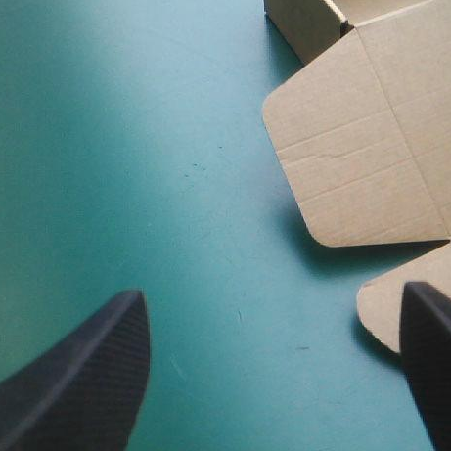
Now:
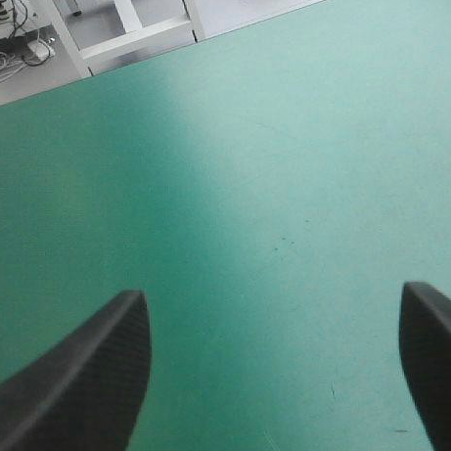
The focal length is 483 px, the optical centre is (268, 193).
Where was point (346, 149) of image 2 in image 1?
[265, 73]
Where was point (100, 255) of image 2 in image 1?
out of view
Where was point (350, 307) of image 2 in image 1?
[260, 233]
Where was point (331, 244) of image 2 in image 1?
[244, 170]
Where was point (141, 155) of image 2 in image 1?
[37, 68]
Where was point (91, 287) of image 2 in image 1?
out of view
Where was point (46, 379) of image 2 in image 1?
on the gripper
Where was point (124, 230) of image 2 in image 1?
[18, 151]
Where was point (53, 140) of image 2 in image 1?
out of view
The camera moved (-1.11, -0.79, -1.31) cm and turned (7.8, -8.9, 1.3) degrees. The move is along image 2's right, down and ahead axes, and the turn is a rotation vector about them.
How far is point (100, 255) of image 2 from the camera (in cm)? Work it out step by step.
In image 1: out of view, so can't triangulate
Depth ≈ 46.1 cm
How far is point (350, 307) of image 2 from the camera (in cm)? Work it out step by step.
In image 1: (260, 233)
Lens distortion: small
With the camera's turn undone = (260, 233) rotated by (-7.8, 8.9, -1.3) degrees = (338, 301)
Parallax in x = 338 − 350 = -12 px
Pixels from centre = 338 − 268 = 70 px
Depth = (focal length × move right − pixels from centre × move ahead) ÷ parallax = (483 × (-1.11) − 70 × (-1.31)) ÷ (-12) = (-536.13 − (-91.7)) ÷ (-12) = -444.43 ÷ (-12) = 37.0 cm
